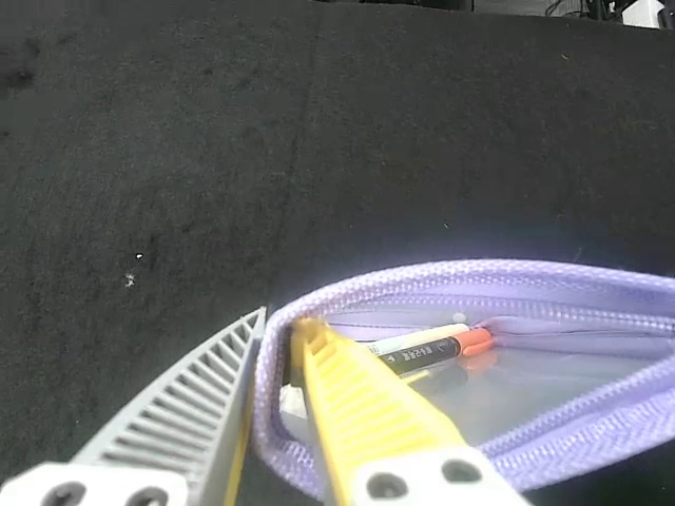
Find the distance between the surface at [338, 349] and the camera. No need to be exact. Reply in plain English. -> Depth: 11 centimetres.
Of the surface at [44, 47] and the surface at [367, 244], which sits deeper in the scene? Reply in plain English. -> It would be the surface at [44, 47].
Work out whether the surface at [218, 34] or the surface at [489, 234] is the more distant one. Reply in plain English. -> The surface at [218, 34] is farther.
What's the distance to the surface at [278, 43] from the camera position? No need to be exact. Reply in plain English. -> About 35 centimetres.
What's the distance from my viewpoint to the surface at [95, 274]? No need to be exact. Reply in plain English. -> Roughly 30 centimetres.
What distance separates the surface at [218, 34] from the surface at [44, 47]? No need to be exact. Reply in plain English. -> Just about 13 centimetres.
